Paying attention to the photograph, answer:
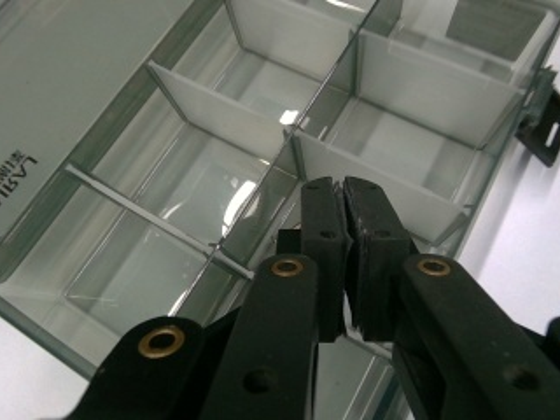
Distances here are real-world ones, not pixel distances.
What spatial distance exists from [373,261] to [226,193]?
0.104 meters

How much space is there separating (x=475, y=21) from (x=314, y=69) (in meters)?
0.074

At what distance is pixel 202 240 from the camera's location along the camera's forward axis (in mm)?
164

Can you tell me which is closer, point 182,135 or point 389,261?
point 389,261

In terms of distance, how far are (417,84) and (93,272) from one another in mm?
154

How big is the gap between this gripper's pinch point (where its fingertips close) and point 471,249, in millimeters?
68

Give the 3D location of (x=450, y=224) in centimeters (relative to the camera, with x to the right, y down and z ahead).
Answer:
(5.7, 0.5, 12.2)

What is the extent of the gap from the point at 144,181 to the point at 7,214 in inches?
2.07

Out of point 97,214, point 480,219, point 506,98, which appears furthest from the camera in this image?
point 97,214

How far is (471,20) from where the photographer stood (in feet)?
0.523

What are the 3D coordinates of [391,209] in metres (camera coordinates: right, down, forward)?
(0.026, 0.000, 0.086)

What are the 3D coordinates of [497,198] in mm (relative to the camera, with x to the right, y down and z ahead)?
(91, -5, 151)

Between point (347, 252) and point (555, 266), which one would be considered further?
point (555, 266)

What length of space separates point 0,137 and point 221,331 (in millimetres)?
193

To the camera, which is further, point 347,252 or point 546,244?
point 546,244

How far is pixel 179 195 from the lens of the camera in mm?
172

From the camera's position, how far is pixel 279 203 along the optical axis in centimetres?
15.7

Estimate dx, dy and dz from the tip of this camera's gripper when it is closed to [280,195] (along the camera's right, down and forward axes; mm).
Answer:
(-20, -12, 42)

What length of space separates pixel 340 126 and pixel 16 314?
0.139 metres

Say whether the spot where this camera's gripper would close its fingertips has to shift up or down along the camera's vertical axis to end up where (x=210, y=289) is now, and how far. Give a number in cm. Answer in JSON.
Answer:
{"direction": "down", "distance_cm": 2.1}

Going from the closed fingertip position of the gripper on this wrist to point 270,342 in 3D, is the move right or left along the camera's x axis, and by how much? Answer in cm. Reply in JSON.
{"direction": "left", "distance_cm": 2.1}

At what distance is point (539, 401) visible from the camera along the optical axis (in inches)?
1.63

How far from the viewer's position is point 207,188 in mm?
171

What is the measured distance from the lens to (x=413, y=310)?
0.065 m

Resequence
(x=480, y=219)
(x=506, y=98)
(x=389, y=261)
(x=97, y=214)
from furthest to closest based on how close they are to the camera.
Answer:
1. (x=97, y=214)
2. (x=480, y=219)
3. (x=506, y=98)
4. (x=389, y=261)

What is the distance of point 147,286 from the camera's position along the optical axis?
16.2 centimetres

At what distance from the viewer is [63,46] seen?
211 millimetres
